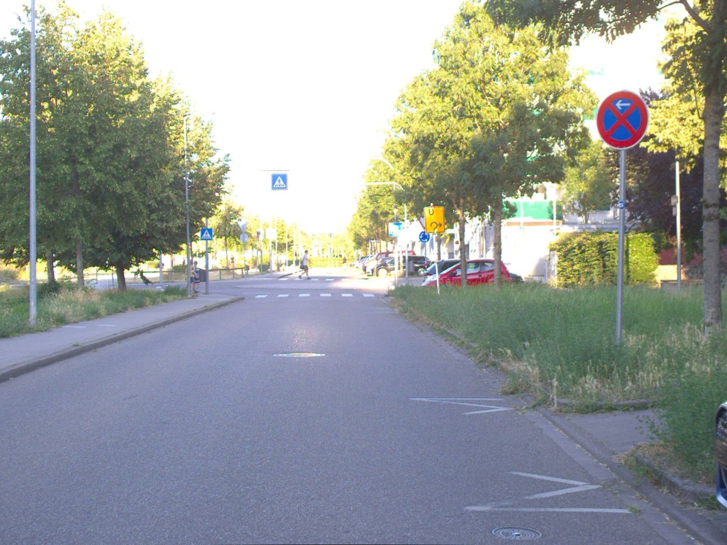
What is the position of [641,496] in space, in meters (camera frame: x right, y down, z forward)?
(1.77, 1.41, 9.95)

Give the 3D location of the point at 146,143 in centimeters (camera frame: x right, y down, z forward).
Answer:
(-611, -362, 4377)

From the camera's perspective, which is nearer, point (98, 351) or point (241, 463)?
point (241, 463)

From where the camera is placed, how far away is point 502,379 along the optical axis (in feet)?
61.4

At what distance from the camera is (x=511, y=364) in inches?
773

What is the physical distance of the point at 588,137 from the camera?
43897mm

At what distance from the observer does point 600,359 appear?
15.5 metres

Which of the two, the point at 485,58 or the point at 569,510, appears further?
the point at 485,58

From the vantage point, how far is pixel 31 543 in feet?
26.8

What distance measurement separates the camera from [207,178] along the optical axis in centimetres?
6314

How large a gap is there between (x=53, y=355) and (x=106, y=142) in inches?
831

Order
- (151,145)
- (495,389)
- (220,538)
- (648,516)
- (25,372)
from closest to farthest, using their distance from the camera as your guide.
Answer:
(220,538)
(648,516)
(495,389)
(25,372)
(151,145)

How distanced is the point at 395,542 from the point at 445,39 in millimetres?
35023

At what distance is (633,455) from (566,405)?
10.2 ft

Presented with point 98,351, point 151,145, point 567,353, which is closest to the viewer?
point 567,353

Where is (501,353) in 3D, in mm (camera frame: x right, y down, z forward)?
(1860, 1084, 20947)

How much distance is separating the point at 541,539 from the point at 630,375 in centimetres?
680

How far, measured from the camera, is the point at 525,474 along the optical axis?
426 inches

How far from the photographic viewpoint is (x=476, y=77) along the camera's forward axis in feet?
136

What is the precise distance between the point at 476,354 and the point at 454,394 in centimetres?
679

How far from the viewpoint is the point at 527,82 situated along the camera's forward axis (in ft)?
134

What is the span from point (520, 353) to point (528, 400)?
2.77m

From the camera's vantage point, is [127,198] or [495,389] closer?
[495,389]
